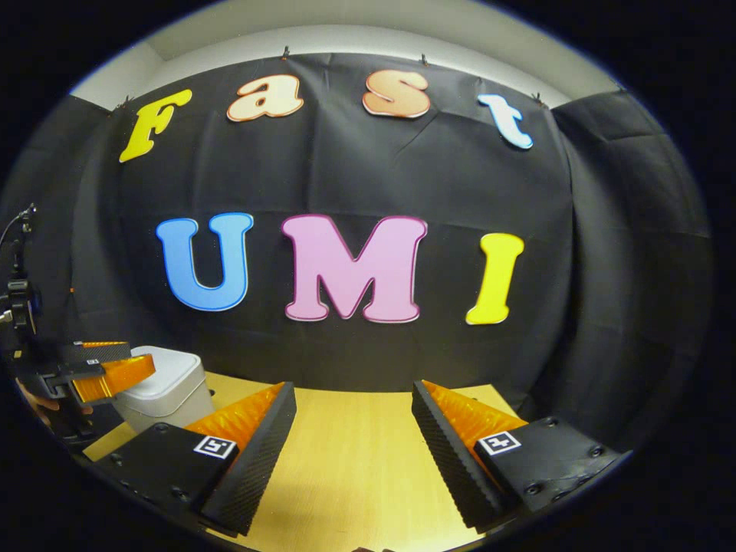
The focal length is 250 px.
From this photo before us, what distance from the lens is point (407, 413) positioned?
0.62m

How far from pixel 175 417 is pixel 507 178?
1060mm

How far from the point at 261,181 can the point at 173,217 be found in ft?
0.98

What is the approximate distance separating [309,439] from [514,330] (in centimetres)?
71.8

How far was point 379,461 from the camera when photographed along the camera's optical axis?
42.5cm

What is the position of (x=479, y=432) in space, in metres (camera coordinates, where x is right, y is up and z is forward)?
(0.051, -0.075, 0.077)

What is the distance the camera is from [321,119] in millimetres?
551

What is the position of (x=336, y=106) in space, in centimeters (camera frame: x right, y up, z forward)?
(-7.2, 56.6, 55.1)

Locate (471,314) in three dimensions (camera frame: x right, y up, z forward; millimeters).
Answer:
(301, -124, 659)

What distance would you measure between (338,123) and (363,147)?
114 mm

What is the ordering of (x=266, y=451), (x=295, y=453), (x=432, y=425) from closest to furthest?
(x=266, y=451) → (x=432, y=425) → (x=295, y=453)

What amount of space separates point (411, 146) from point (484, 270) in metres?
0.44

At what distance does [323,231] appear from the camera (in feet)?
1.94

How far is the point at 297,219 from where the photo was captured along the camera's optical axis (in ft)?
1.92

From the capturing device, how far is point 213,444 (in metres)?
0.06

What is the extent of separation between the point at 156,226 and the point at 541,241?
3.964 ft

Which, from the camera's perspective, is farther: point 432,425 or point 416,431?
point 416,431

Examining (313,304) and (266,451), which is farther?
(313,304)

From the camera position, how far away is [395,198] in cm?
60.0

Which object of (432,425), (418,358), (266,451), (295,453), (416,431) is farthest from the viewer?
(418,358)

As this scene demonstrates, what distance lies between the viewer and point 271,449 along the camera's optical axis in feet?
0.26

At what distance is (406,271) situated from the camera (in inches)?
24.31

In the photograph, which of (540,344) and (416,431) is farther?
(540,344)
